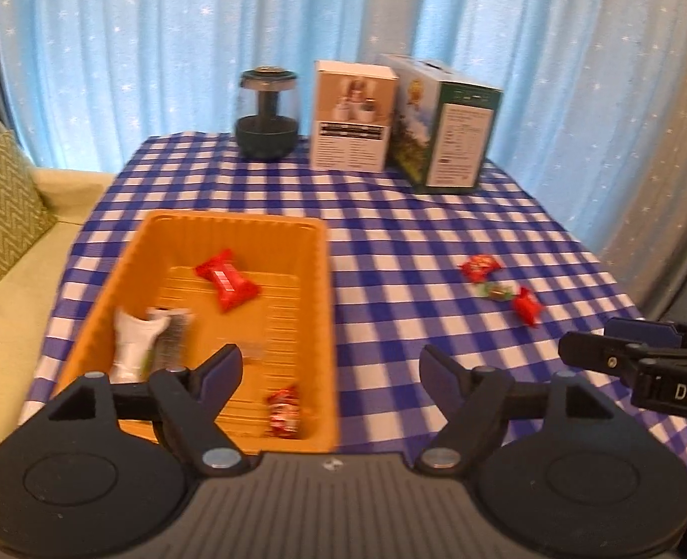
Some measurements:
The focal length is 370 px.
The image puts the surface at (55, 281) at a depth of 78 centimetres.
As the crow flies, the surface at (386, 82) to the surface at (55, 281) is 93 centimetres.
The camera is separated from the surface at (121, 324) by 29 centimetres.
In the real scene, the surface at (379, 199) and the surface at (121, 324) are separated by 43 centimetres, point to point.
